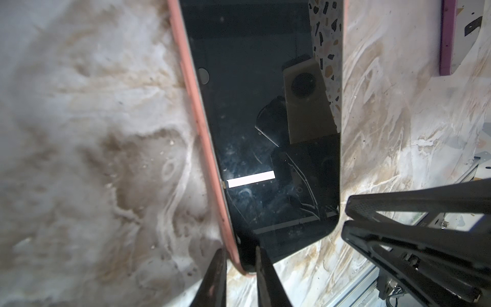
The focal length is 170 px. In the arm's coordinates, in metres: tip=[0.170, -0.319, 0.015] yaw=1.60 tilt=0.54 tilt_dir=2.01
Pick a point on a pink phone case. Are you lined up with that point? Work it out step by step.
Pink phone case: pixel (197, 119)
Spot straight below the gripper: (240, 261)
Error right in the image ~ -0.017 m
Error up in the image ~ 0.071 m
Image right, in the arm's axes = (cos(yaw), sin(yaw)) = (cos(1.60), sin(1.60)) = (-0.029, 1.000)
Image up, in the arm's axes = (-sin(yaw), cos(yaw)) = (-1.000, -0.029)
Move = error right * image right + error up * image up = -0.017 * (-0.029, 1.000) + 0.071 * (-1.000, -0.029) = (-0.071, -0.019) m
Target = tip + move = (0.170, -0.319) + (-0.071, -0.019) = (0.099, -0.338) m
Length of the move = sqrt((-0.071)**2 + (-0.019)**2) = 0.073 m
Lined up (within 0.02 m)? 0.073 >= 0.02, so no
